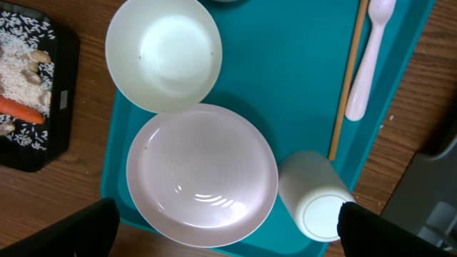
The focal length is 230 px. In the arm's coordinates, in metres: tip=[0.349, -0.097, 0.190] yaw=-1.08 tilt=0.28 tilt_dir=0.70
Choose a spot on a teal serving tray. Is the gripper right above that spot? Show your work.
Teal serving tray: at (288, 36)
Spot straight below the gripper: (237, 129)
Gap right in the picture ≈ 0.054 m
Gap up in the picture ≈ 0.106 m
Picture right, in the arm's axes = (cos(yaw), sin(yaw)) = (cos(-1.08), sin(-1.08)) = (0.471, -0.882)
Picture up, in the arm's axes = (-sin(yaw), cos(yaw)) = (0.882, 0.471)
Move = gap right * picture right + gap up * picture up = 0.054 * (0.471, -0.882) + 0.106 * (0.882, 0.471) = (0.119, 0.002) m
Goal = tip + move = (0.349, -0.097) + (0.119, 0.002) = (0.468, -0.095) m
Length of the move = sqrt(0.119^2 + 0.002^2) = 0.119 m
Lined up (within 0.02 m)? 0.119 >= 0.02, so no
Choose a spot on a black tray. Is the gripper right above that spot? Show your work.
Black tray: at (26, 158)
Spot straight below the gripper: (237, 129)
Gap right in the picture ≈ -0.283 m
Gap up in the picture ≈ -0.047 m
Picture right, in the arm's axes = (cos(yaw), sin(yaw)) = (cos(-1.08), sin(-1.08)) = (0.471, -0.882)
Picture up, in the arm's axes = (-sin(yaw), cos(yaw)) = (0.882, 0.471)
Move = gap right * picture right + gap up * picture up = -0.283 * (0.471, -0.882) + (-0.047) * (0.882, 0.471) = (-0.175, 0.227) m
Goal = tip + move = (0.349, -0.097) + (-0.175, 0.227) = (0.174, 0.130) m
Length of the move = sqrt((-0.175)^2 + 0.227^2) = 0.287 m
Lined up (within 0.02 m)? 0.287 >= 0.02, so no
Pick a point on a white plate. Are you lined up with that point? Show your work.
White plate: at (202, 170)
Spot straight below the gripper: (237, 129)
Gap right in the picture ≈ -0.045 m
Gap up in the picture ≈ -0.056 m
Picture right, in the arm's axes = (cos(yaw), sin(yaw)) = (cos(-1.08), sin(-1.08)) = (0.471, -0.882)
Picture up, in the arm's axes = (-sin(yaw), cos(yaw)) = (0.882, 0.471)
Move = gap right * picture right + gap up * picture up = -0.045 * (0.471, -0.882) + (-0.056) * (0.882, 0.471) = (-0.071, 0.013) m
Goal = tip + move = (0.349, -0.097) + (-0.071, 0.013) = (0.278, -0.084) m
Length of the move = sqrt((-0.071)^2 + 0.013^2) = 0.072 m
Lined up (within 0.02 m)? 0.072 >= 0.02, so no
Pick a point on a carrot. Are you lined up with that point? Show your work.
Carrot: at (19, 111)
Spot straight below the gripper: (237, 129)
Gap right in the picture ≈ -0.273 m
Gap up in the picture ≈ 0.018 m
Picture right, in the arm's axes = (cos(yaw), sin(yaw)) = (cos(-1.08), sin(-1.08)) = (0.471, -0.882)
Picture up, in the arm's axes = (-sin(yaw), cos(yaw)) = (0.882, 0.471)
Move = gap right * picture right + gap up * picture up = -0.273 * (0.471, -0.882) + 0.018 * (0.882, 0.471) = (-0.113, 0.249) m
Goal = tip + move = (0.349, -0.097) + (-0.113, 0.249) = (0.236, 0.152) m
Length of the move = sqrt((-0.113)^2 + 0.249^2) = 0.273 m
Lined up (within 0.02 m)? 0.273 >= 0.02, so no
